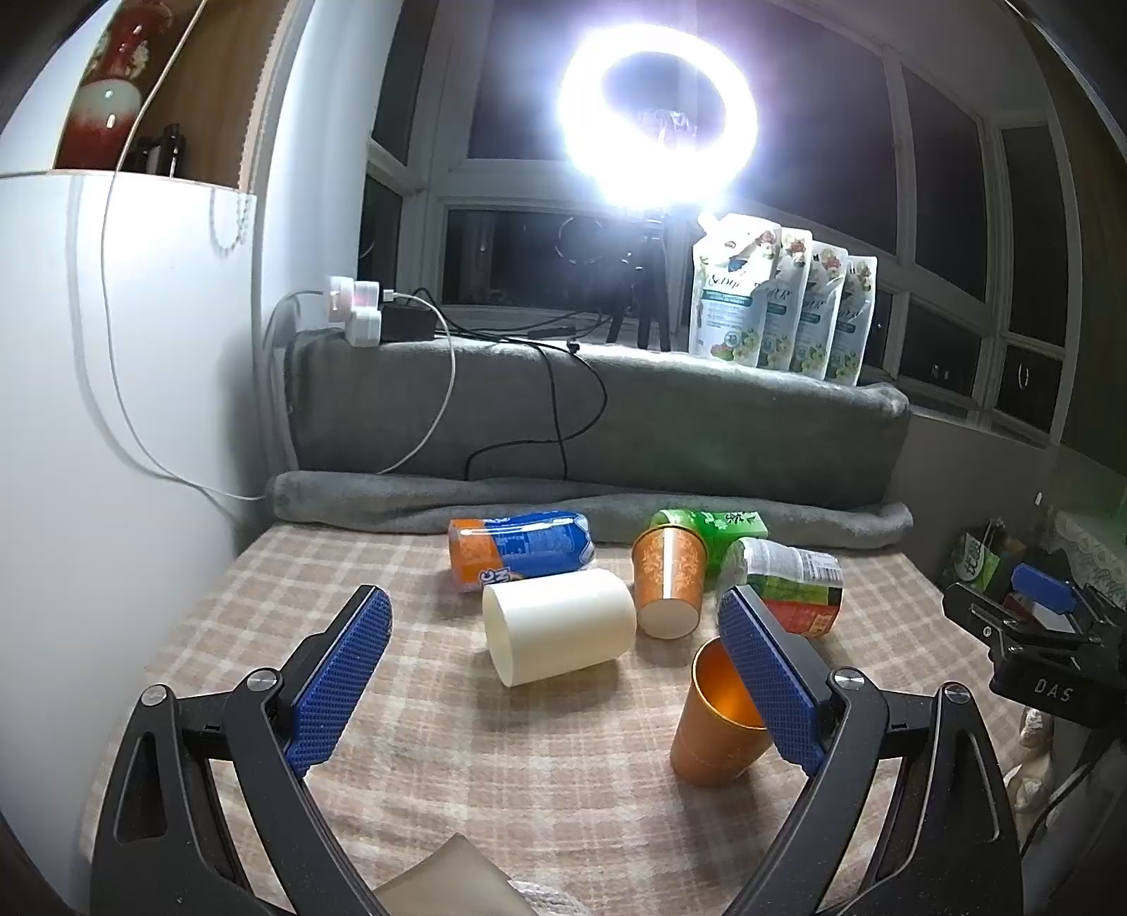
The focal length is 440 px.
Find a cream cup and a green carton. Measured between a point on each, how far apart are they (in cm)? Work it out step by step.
Cream cup: pixel (559, 623), depth ≈ 26.5 cm
Green carton: pixel (726, 529), depth ≈ 40.3 cm
Gap across the image ≈ 17.1 cm
Depth gap = 40.3 - 26.5 = 13.8 cm
Distance = √(gap across the image² + depth gap²) = √(17.1² + 13.8²) = 22.0 cm
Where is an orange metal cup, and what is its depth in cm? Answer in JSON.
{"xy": [714, 719], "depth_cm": 17.4}
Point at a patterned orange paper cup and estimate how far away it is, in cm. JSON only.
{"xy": [668, 580], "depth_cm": 32.3}
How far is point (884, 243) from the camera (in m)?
1.014
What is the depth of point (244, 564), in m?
0.353
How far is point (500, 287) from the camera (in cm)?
114.6
